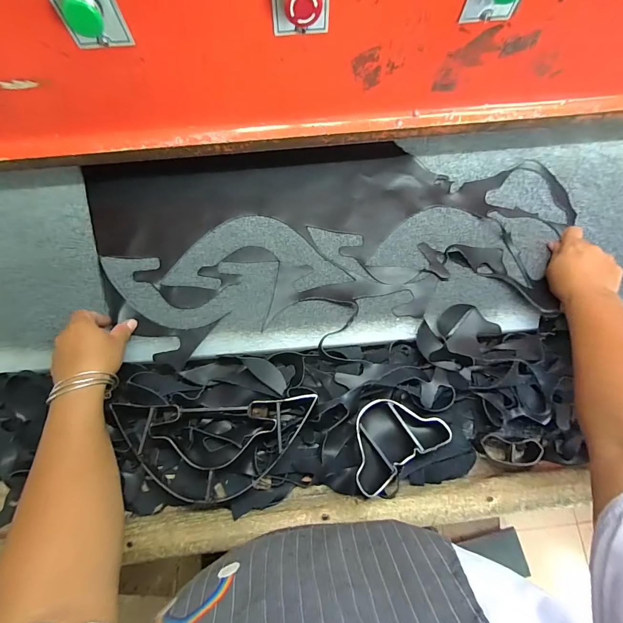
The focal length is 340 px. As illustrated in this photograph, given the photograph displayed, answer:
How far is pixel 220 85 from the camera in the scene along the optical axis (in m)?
0.445

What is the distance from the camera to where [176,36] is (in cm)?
38.4

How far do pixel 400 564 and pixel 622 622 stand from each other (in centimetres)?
13.0

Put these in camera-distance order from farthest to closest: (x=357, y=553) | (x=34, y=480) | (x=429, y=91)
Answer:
(x=429, y=91)
(x=34, y=480)
(x=357, y=553)

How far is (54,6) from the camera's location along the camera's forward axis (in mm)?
340

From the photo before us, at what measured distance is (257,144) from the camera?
51.1cm

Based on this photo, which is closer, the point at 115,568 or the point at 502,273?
the point at 115,568

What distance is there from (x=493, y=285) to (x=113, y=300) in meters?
0.562

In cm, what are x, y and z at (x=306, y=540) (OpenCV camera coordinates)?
(-0.4, 18.9, 28.5)

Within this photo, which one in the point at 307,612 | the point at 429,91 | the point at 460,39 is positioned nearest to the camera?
the point at 307,612

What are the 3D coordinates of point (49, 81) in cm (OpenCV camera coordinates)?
(-31.9, -28.0, 42.1)

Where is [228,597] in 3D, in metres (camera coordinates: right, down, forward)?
(-0.057, 0.194, 0.234)

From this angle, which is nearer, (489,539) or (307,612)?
(307,612)

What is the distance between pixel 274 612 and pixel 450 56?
23.16 inches

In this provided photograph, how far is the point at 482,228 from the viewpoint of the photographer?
0.543 metres

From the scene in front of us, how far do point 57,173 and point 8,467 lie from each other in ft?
1.413

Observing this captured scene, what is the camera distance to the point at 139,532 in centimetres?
40.2

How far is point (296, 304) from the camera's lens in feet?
1.655

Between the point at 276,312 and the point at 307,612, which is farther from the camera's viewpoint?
the point at 276,312

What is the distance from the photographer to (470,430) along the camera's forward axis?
1.544 feet

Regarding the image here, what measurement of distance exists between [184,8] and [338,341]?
416 mm

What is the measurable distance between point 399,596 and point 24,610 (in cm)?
28.8

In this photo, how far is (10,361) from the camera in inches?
18.32
